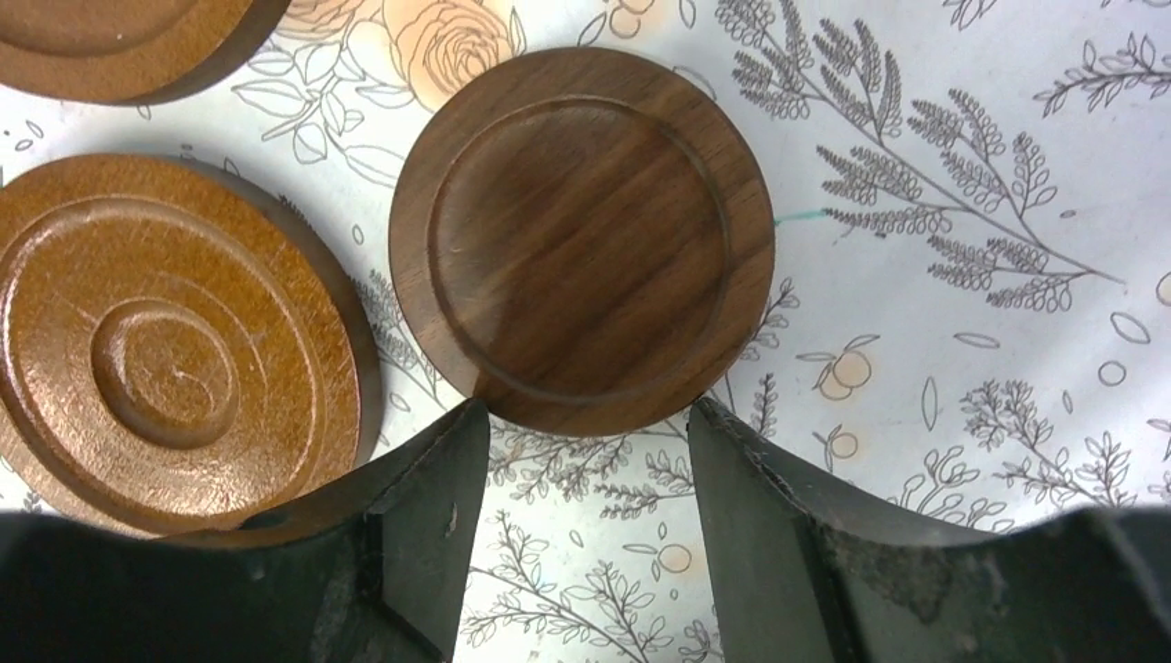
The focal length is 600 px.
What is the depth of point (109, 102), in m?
0.135
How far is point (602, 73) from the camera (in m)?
0.127
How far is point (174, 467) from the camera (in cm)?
15.9
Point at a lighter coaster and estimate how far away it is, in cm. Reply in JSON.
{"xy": [166, 347], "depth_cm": 15.3}
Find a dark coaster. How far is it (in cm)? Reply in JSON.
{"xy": [583, 235], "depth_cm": 13.8}
